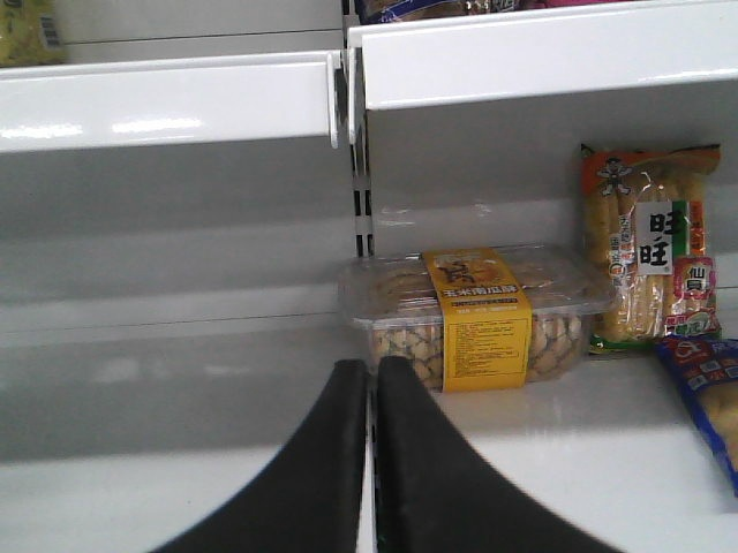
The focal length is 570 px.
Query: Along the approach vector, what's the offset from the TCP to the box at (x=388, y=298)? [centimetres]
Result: Around 35.4 cm forward.
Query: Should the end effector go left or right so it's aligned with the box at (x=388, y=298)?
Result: It's right for the box at (x=388, y=298).
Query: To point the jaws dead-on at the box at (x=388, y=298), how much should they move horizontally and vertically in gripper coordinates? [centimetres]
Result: The gripper should go 2.1 cm right and 14.4 cm down.
